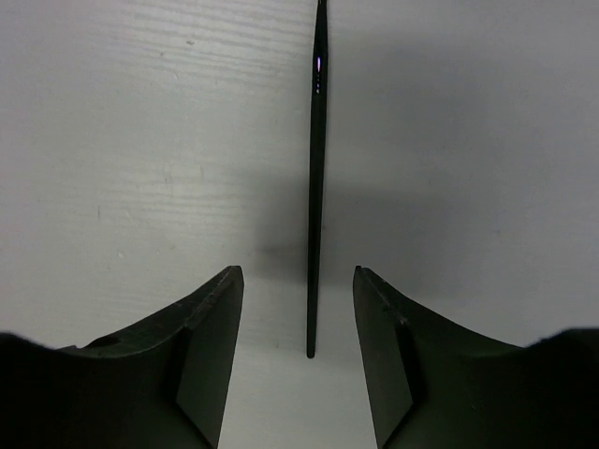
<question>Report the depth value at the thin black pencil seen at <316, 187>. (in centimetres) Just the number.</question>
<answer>15.2</answer>
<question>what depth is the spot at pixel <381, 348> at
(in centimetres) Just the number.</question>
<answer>9.7</answer>
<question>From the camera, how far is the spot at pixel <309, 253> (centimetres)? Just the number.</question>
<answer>16.4</answer>
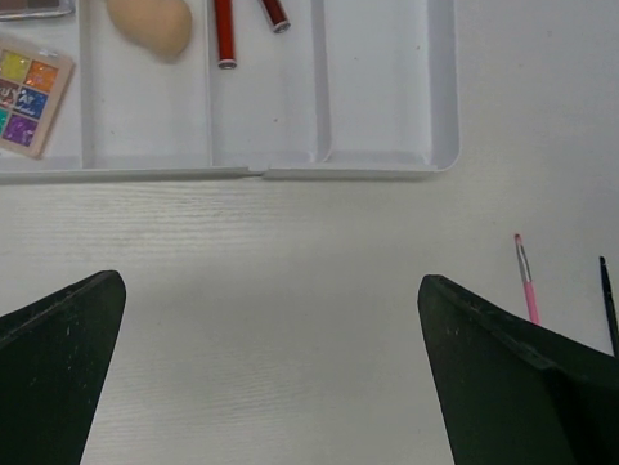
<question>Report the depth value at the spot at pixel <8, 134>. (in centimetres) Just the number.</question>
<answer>31.6</answer>
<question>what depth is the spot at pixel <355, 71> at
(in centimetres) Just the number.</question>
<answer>37.4</answer>
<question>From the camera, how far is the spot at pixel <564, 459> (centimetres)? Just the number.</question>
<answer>7.4</answer>
